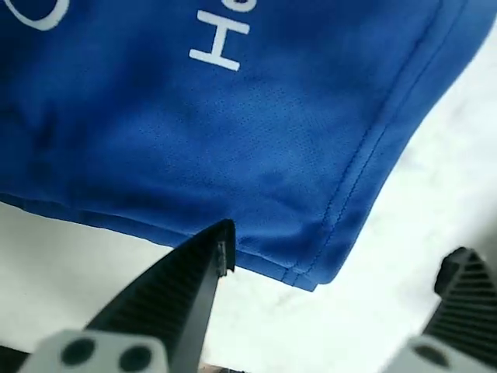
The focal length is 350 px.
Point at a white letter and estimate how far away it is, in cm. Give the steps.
Location: (217, 43)
Endpoints: (211, 63), (225, 18)
Size in the image = √((225 - 211)² + (63 - 18)²) = 47 px
True size ≈ 1.7 cm
Distance from the camera = focal length × true size / size in the image = 350 × 1.7 / 47 = 12.7 cm
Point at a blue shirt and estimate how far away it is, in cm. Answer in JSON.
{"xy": [232, 116], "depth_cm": 14.9}
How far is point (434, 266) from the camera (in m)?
0.19
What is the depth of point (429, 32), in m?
0.13
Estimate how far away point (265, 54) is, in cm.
13.5
